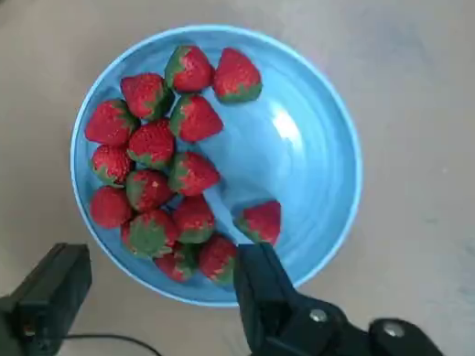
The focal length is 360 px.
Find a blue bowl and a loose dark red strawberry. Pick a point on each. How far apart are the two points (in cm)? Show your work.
Blue bowl: at (308, 156), depth ≈ 24.4 cm
Loose dark red strawberry: at (260, 221), depth ≈ 23.7 cm
Gap in the image plane ≈ 5.5 cm
Depth gap = 24.4 - 23.7 = 0.7 cm
Straight-line distance = √(gap in the image plane² + depth gap²) = √(5.5² + 0.7²) = 5.5 cm
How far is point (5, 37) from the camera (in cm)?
27.4
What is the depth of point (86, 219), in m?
0.26
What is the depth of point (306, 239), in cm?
24.9
